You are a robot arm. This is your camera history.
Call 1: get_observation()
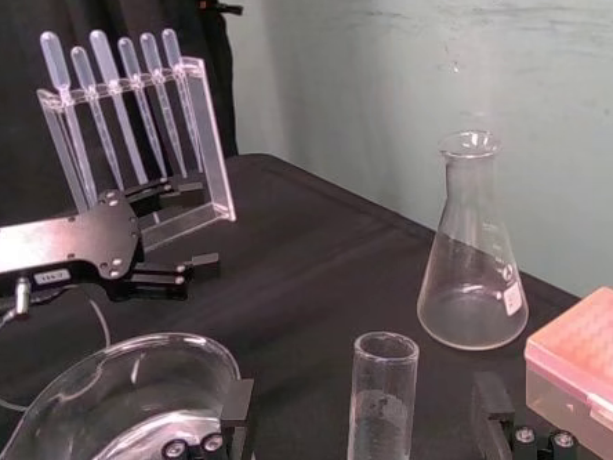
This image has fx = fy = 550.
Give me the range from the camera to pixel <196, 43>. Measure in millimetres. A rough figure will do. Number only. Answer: 914
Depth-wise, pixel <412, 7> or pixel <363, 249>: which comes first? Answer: pixel <363, 249>
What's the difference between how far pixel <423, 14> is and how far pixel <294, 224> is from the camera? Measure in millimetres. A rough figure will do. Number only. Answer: 202
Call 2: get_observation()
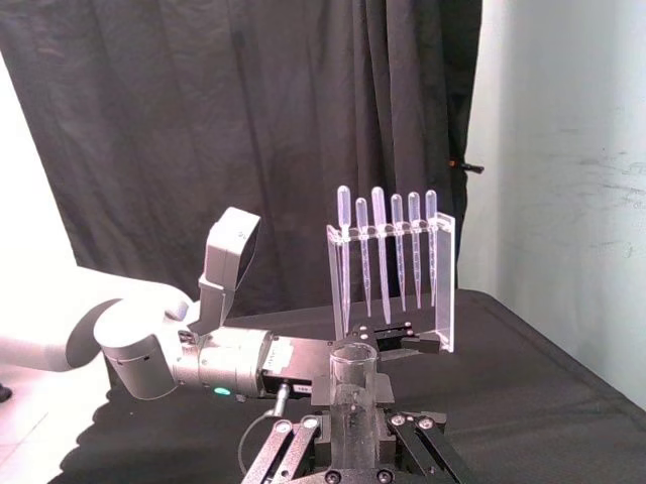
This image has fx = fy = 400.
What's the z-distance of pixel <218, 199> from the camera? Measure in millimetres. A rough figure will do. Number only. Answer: 1165
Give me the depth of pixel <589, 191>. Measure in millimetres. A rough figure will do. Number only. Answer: 819
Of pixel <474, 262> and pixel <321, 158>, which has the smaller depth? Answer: pixel <321, 158>
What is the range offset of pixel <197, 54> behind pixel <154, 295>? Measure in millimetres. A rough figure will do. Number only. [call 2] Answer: 693
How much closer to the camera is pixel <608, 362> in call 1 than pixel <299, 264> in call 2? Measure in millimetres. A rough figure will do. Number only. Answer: 919
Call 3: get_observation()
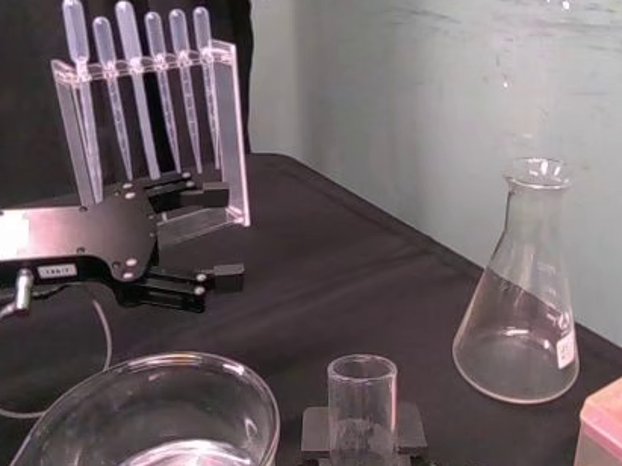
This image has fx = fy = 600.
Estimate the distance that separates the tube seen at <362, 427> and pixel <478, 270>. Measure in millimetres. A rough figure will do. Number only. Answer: 416
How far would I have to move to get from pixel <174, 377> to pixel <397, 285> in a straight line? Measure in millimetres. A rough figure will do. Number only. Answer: 299
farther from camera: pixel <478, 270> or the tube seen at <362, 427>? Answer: pixel <478, 270>
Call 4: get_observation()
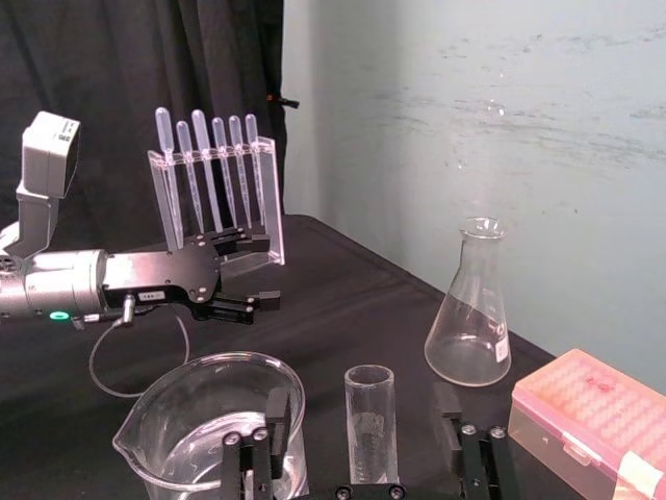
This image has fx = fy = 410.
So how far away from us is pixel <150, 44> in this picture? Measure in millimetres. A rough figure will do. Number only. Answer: 945
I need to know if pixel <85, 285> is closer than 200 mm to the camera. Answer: nope
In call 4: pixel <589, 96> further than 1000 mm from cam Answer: nope
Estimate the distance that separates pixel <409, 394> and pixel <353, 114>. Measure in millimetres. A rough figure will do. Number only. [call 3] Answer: 847
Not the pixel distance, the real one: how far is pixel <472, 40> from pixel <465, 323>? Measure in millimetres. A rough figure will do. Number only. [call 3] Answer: 564
